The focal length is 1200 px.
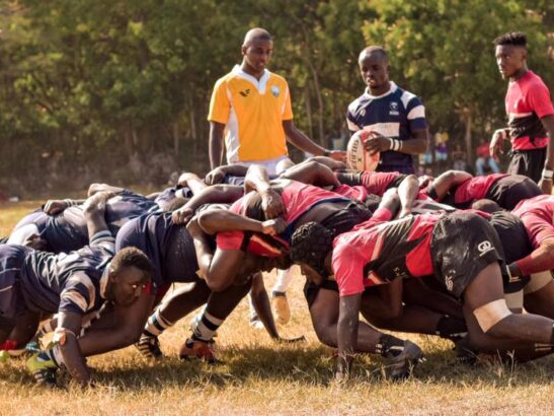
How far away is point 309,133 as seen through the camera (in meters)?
45.2

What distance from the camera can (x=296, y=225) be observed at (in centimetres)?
790

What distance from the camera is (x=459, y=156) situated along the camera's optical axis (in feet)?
133

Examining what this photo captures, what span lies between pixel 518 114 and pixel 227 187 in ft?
10.4

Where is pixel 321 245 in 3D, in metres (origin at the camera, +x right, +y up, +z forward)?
(0.28, -0.23, 7.49)

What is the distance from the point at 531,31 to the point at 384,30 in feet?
15.7

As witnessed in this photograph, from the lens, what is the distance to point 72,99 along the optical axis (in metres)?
47.0

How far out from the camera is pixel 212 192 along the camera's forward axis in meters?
8.80

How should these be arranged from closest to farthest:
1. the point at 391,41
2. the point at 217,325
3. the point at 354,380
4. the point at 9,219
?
1. the point at 354,380
2. the point at 217,325
3. the point at 9,219
4. the point at 391,41

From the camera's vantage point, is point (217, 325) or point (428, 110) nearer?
point (217, 325)

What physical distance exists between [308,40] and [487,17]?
24.4ft

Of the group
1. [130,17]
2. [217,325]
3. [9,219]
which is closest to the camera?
[217,325]

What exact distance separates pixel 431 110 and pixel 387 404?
3509 centimetres

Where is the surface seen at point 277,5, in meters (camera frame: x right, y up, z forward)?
(0.00, 7.29, 43.38)

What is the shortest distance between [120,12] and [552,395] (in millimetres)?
41911

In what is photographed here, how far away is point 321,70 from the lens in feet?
145

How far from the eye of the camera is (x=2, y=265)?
8.04 m

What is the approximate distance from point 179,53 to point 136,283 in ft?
128

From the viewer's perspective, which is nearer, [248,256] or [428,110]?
[248,256]

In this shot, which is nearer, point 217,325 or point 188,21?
point 217,325

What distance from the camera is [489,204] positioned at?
8.38m

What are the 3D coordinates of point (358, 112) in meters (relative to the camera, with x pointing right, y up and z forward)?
(0.71, 0.84, 10.57)

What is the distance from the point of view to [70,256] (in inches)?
319
